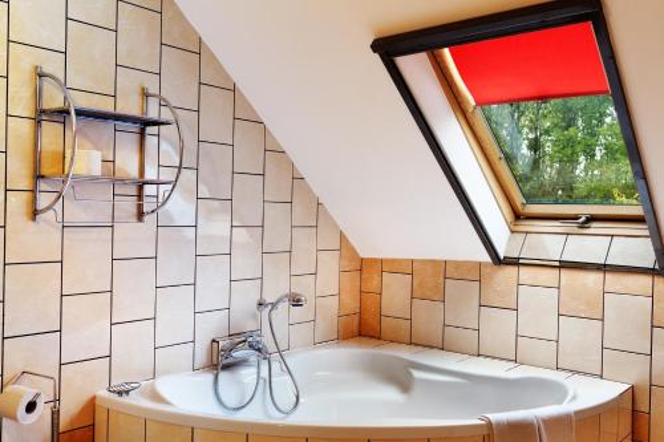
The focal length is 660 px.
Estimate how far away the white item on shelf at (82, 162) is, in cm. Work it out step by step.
Edge pixels: (64, 162), (102, 162)
True span ~ 12.7 cm
Span in pixels = 102 - 64 = 38 px
Depth = focal length * true span / span in pixels = 660 * 12.7 / 38 = 220.6 cm
